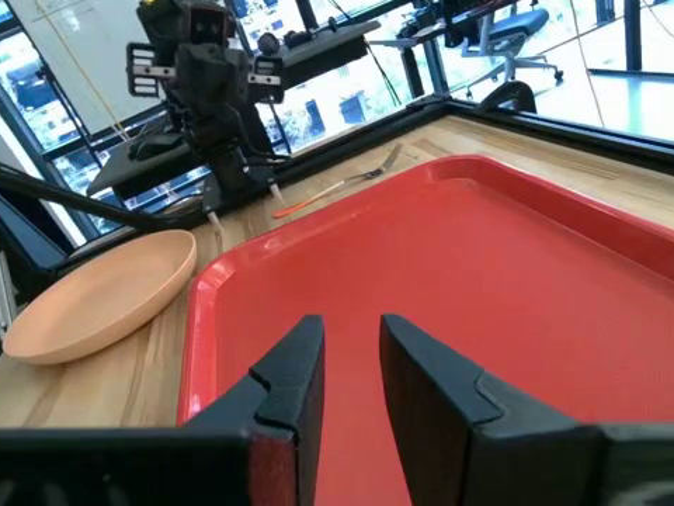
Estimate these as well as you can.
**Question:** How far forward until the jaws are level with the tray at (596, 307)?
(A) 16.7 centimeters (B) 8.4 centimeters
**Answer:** (A)

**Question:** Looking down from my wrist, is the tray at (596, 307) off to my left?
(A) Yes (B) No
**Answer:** (B)

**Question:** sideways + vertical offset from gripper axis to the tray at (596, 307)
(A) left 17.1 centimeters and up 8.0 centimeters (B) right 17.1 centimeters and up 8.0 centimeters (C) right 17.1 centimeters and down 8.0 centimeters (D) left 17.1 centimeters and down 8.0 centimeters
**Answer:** (C)

